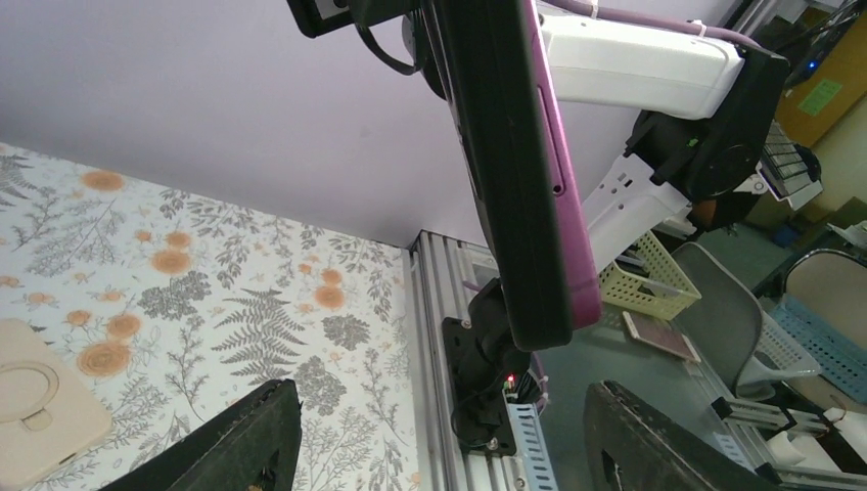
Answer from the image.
Query: Need to know: does aligning with the beige case near (x=55, y=419) require a leftward move of the jaws?
Result: yes
Query: If the gripper moves 43 cm in the direction it points, is it still short of the beige case near (x=55, y=419), or not?
Result: no
